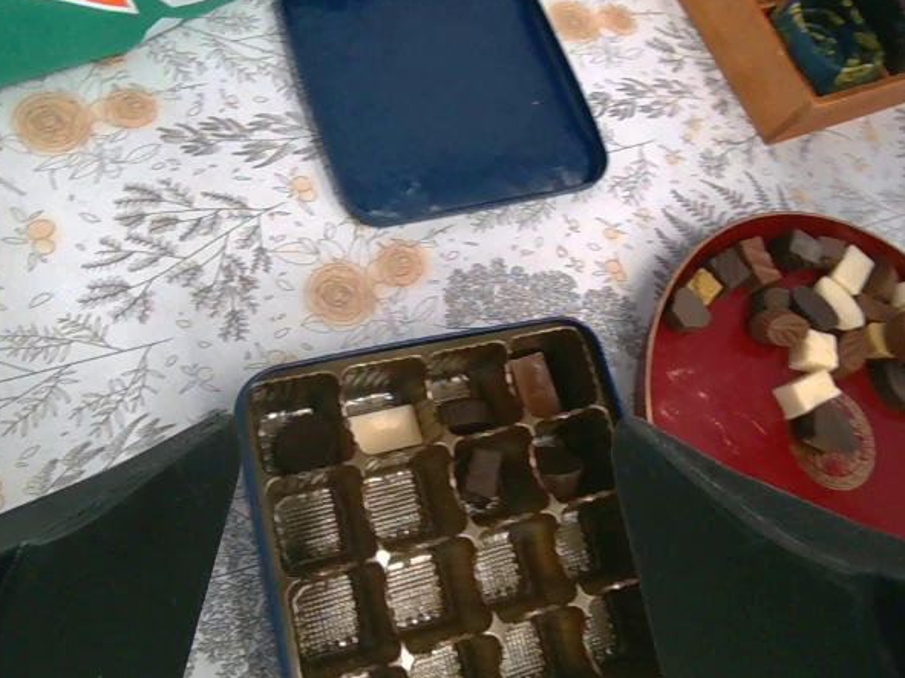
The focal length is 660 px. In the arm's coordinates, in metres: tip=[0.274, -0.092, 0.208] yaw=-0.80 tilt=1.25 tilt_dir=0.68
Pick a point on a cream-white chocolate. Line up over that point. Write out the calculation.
Cream-white chocolate: at (813, 389)
Spot straight below the gripper: (329, 518)
Offset right in the picture ≈ 0.298 m
Offset up in the picture ≈ 0.087 m
Picture right, in the arm's axes = (cos(yaw), sin(yaw)) = (cos(-0.80), sin(-0.80)) = (0.697, -0.717)
Picture up, in the arm's axes = (-sin(yaw), cos(yaw)) = (0.717, 0.697)
Move = offset right × picture right + offset up × picture up = 0.298 × (0.697, -0.717) + 0.087 × (0.717, 0.697) = (0.270, -0.153) m
New position = tip + move = (0.274, -0.092) + (0.270, -0.153) = (0.544, -0.245) m
Length of the move = √(0.270² + (-0.153)²) = 0.310 m
Lined up already (within 0.02 m)? 0.310 ≥ 0.02, so no
